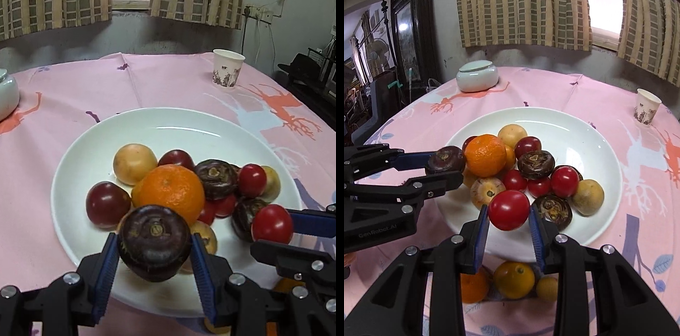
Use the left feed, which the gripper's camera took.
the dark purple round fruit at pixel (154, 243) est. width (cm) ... 4.0
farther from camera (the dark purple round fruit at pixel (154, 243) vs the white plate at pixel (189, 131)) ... white plate
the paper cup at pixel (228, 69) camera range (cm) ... 39.7
